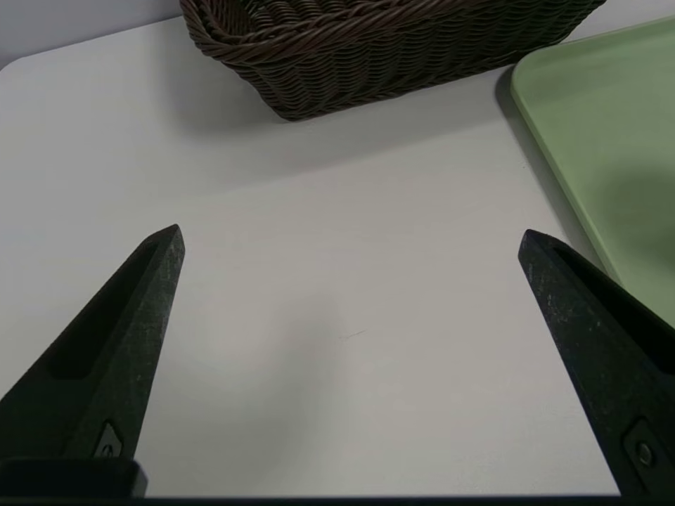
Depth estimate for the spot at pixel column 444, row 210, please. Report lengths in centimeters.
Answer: 29.9
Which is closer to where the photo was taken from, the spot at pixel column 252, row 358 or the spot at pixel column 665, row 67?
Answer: spot at pixel column 252, row 358
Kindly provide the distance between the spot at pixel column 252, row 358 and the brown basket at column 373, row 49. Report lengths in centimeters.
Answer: 20.2
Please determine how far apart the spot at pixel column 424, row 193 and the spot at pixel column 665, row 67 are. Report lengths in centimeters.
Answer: 19.9
